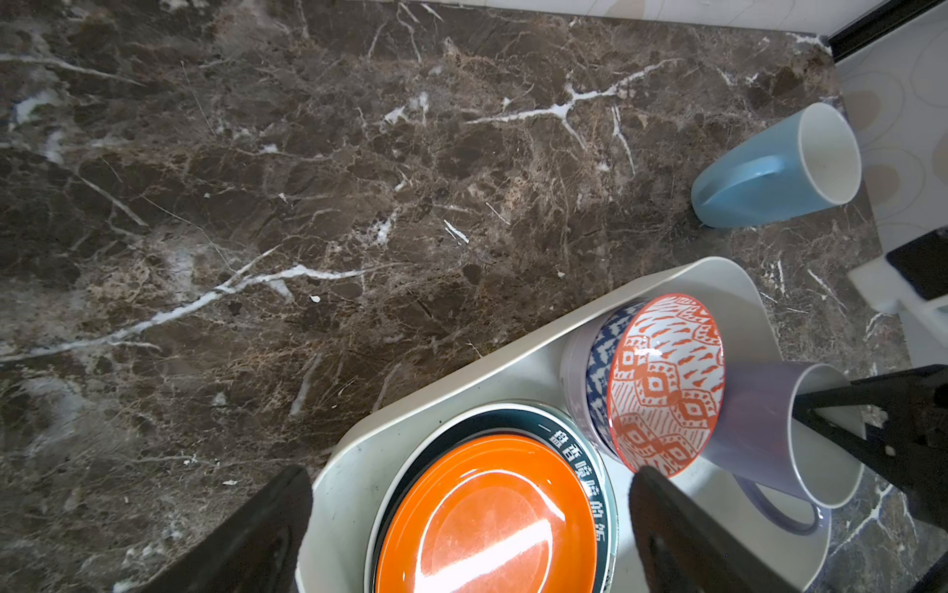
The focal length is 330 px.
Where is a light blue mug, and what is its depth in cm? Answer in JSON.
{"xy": [774, 169], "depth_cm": 26.9}
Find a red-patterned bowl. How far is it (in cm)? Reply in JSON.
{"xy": [667, 379], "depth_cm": 27.0}
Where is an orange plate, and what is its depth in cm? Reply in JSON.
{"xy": [488, 518], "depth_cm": 22.1}
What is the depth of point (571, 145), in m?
0.324
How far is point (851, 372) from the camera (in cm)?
42.8
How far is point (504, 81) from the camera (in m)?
0.307
